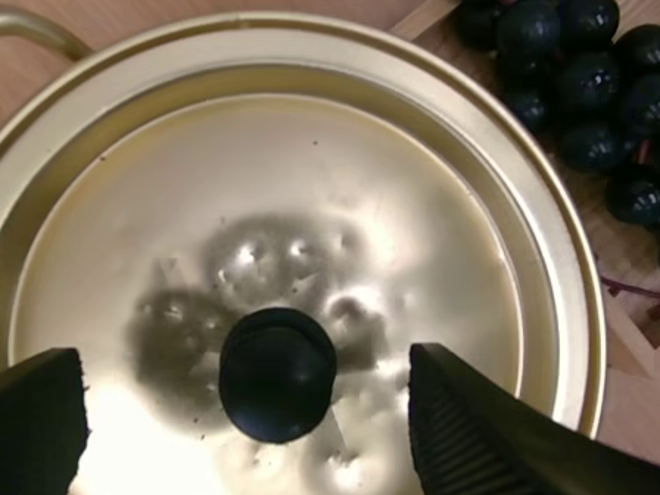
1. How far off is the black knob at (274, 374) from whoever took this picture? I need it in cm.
12.5 cm
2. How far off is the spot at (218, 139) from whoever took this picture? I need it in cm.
14.2 cm
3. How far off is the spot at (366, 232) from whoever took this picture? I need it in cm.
14.7 cm
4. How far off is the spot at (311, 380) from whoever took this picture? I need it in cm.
12.7 cm
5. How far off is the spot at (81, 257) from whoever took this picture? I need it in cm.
13.8 cm
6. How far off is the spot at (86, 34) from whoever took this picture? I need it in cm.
21.1 cm
